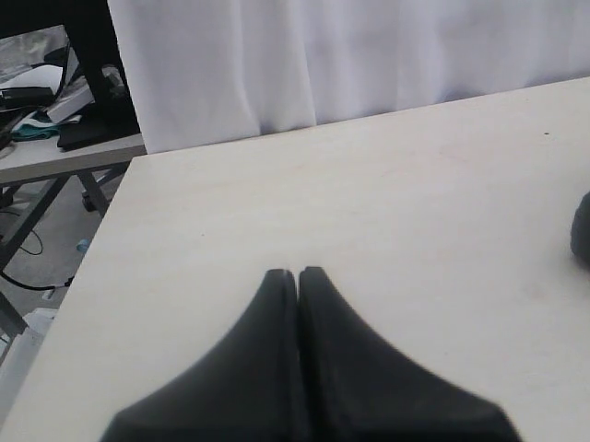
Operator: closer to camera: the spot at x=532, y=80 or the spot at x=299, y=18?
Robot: spot at x=299, y=18
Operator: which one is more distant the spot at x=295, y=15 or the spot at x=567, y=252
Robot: spot at x=295, y=15
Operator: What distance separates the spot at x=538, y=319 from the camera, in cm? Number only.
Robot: 33.2
